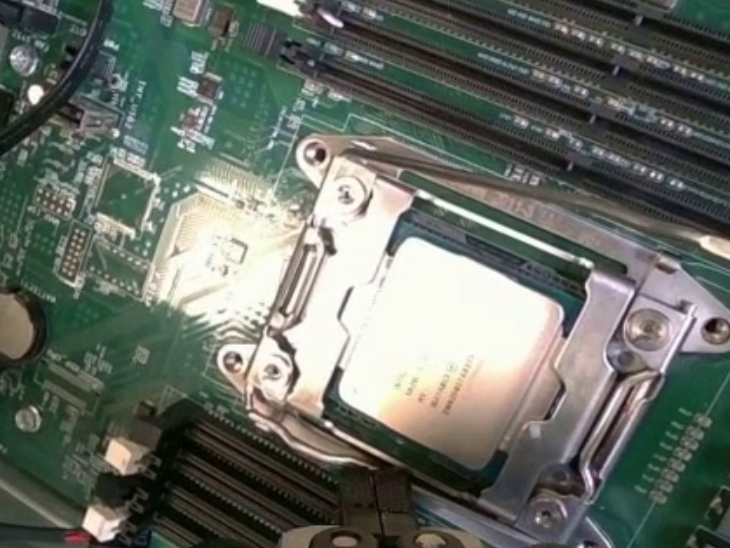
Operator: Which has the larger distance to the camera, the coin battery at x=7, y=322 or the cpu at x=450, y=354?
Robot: The coin battery is the farther one.
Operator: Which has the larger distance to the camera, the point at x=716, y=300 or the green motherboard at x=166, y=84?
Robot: The green motherboard at x=166, y=84 is the farther one.
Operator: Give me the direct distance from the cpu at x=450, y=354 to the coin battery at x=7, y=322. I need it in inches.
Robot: Roughly 4.8 in.
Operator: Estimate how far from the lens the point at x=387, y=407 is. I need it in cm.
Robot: The depth is 15.5 cm.
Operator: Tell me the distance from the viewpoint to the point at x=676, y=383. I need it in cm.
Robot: 14.6 cm.
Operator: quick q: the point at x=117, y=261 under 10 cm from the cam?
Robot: no
